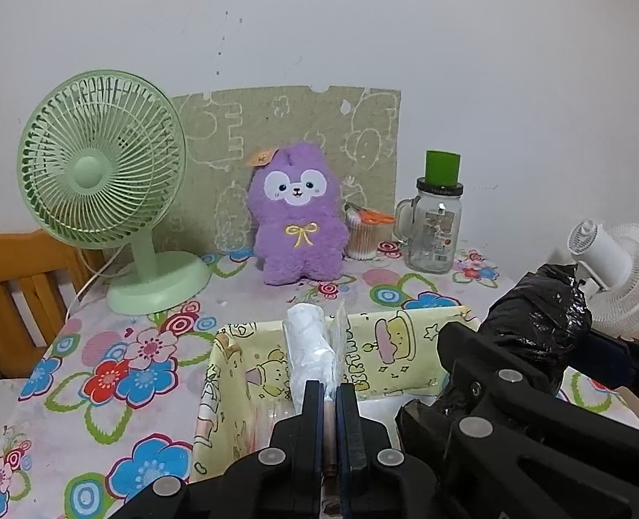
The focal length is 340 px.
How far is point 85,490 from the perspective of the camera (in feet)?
0.58

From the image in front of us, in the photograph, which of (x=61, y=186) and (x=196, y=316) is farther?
(x=196, y=316)

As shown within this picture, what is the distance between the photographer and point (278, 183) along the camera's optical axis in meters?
0.48

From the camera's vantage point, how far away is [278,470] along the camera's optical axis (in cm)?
6.6

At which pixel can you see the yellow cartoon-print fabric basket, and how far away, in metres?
[235,392], 0.215 metres

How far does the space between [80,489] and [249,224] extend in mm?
485

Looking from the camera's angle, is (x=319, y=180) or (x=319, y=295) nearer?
(x=319, y=295)

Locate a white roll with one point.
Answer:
(308, 353)

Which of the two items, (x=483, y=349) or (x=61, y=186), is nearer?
(x=483, y=349)

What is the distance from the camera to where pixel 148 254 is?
45.1 centimetres

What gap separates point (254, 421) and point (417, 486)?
0.682 feet

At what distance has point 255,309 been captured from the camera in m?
0.43

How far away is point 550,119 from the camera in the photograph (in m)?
0.56

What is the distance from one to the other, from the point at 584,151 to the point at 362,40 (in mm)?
586

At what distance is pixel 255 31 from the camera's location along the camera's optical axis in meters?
0.45

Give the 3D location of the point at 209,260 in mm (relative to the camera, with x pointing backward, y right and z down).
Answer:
(-562, -190, -1)

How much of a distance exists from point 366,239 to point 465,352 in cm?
43.0

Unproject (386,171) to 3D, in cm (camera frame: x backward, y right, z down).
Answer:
(-58.3, 11.8, -16.1)

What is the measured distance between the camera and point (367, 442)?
0.08m
